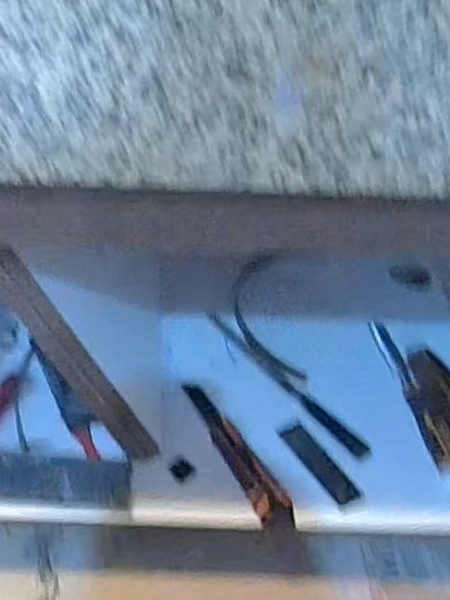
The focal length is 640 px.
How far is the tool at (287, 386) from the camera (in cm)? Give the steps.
Opposite edges: (211, 314), (366, 456)
Real size parallel to the image plane ≈ 31.6 cm
Apparent size = √((366 − 211)² + (456 − 314)²) = 210 px
Distance = focal length × real size ÷ apparent size = 640 × 31.6 ÷ 210 = 96.3 cm
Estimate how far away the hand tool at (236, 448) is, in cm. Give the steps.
Opposite edges: (200, 386), (286, 529)
Real size parallel to the image plane ≈ 21.9 cm
Apparent size = √((286 − 200)² + (529 − 386)²) = 167 px
Distance = focal length × real size ÷ apparent size = 640 × 21.9 ÷ 167 = 83.9 cm
